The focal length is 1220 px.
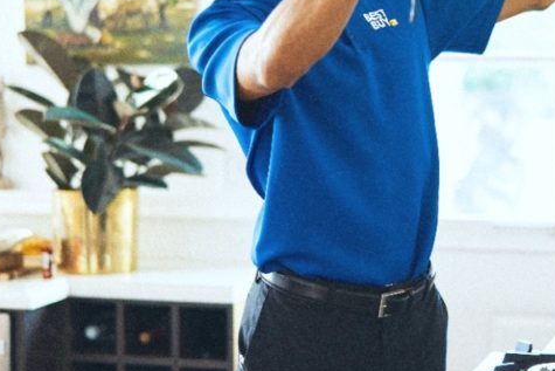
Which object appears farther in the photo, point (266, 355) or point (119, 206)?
point (119, 206)

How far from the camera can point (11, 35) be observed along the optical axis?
4132mm

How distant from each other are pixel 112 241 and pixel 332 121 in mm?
1872

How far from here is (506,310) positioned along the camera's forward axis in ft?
12.0

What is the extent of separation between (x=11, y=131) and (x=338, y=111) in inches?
95.6

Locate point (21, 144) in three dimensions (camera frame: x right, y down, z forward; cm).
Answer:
(-85, -14, 414)

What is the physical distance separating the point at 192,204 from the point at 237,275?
37 cm

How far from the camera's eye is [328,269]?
194cm

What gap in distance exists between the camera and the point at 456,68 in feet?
12.2

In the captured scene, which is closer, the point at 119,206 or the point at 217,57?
the point at 217,57

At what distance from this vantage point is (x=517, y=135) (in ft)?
12.0

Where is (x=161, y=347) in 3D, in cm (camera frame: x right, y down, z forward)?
(-33, 47, 363)

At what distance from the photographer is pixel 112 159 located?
3.59m

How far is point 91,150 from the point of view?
3.63 m

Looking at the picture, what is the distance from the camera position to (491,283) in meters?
3.66

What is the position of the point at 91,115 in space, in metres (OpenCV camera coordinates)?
(-0.54, -0.20, 3.59)

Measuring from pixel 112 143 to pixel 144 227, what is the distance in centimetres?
49

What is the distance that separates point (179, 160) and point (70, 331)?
59cm

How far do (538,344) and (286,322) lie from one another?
6.04 ft

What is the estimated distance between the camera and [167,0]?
12.9 ft

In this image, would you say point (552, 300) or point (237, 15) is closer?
point (237, 15)
